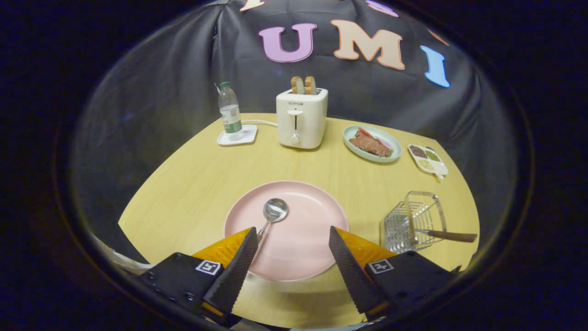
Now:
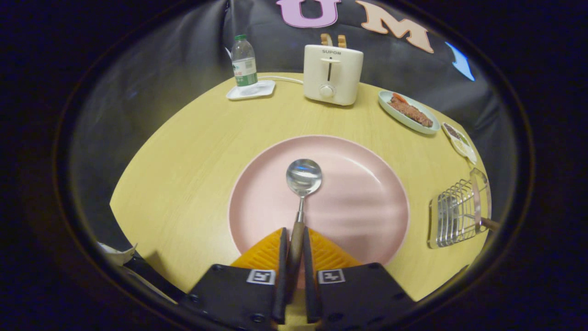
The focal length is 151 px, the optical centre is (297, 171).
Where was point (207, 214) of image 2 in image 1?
[210, 236]
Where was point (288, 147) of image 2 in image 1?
[264, 189]
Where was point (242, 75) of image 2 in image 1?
[229, 123]
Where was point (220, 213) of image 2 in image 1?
[218, 235]
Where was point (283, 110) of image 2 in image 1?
[261, 157]
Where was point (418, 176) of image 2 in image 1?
[371, 202]
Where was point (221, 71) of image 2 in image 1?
[211, 107]
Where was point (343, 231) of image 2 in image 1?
[301, 246]
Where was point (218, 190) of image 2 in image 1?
[217, 220]
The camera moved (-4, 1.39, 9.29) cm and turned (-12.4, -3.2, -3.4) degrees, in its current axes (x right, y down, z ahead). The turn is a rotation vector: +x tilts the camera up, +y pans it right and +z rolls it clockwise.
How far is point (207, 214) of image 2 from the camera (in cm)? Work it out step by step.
Same point in image 1: (210, 236)
Lens distortion: too large to triangulate
Depth ≈ 17.0 cm
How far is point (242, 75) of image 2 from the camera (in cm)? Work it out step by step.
Same point in image 1: (229, 123)
Lens distortion: too large to triangulate
Depth ≈ 30.3 cm
